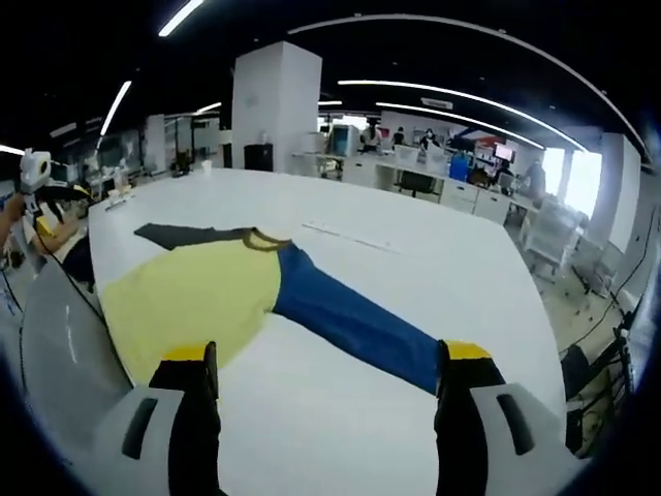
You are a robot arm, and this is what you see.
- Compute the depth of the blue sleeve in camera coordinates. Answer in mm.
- ~329mm
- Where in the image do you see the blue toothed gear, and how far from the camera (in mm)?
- no blue toothed gear in this image
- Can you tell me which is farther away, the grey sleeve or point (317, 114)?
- point (317, 114)
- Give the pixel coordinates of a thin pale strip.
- (351, 238)
